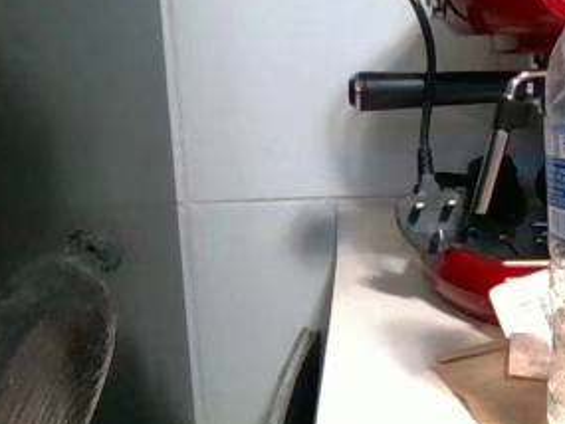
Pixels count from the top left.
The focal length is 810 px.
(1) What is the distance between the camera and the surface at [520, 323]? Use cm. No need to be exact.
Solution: 45 cm
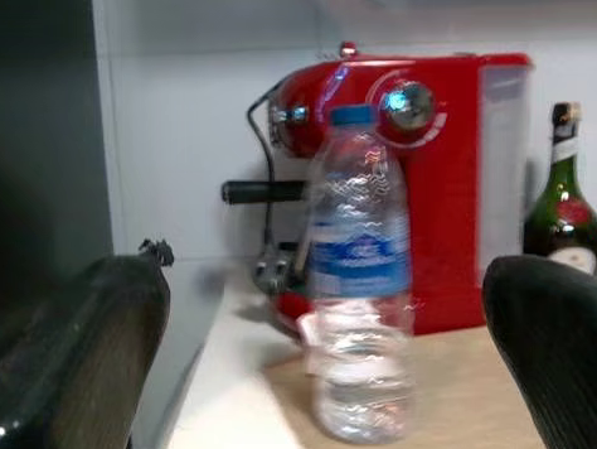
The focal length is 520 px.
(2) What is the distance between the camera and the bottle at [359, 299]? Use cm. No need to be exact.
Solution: 31 cm
